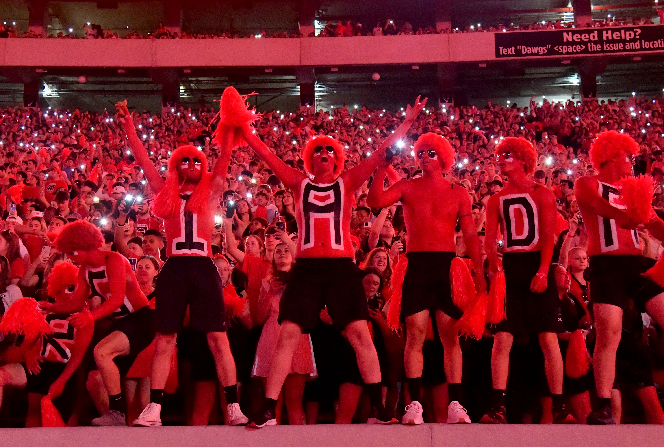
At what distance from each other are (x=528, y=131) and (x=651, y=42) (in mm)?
7429

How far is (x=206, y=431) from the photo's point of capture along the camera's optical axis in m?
3.73

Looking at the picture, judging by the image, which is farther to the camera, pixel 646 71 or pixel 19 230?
pixel 646 71

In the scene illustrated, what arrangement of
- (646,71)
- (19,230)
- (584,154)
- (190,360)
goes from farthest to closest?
(646,71), (584,154), (19,230), (190,360)

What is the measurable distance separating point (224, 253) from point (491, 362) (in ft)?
10.8

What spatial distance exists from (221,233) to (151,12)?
19.3 m

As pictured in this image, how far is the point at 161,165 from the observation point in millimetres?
11969

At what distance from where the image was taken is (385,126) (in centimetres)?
1634

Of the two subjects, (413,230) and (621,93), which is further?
(621,93)

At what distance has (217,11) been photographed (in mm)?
23078

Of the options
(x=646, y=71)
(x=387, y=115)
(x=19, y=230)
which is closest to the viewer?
(x=19, y=230)

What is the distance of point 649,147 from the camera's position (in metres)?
12.2

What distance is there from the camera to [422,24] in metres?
22.9

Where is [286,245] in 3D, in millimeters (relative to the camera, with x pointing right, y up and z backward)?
(-361, -179, -4965)

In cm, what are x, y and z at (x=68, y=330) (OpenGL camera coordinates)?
(-206, -84, -489)

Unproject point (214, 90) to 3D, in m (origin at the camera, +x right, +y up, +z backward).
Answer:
(-4.41, 4.96, -23.38)

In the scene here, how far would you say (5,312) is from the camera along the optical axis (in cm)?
474

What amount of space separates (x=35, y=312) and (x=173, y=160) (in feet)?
5.05

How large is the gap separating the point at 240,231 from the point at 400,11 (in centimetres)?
1776

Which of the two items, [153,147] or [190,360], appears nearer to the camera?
[190,360]

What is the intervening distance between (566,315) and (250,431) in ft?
7.95

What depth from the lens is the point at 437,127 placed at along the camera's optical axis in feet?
48.3

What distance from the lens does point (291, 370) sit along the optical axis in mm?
4496
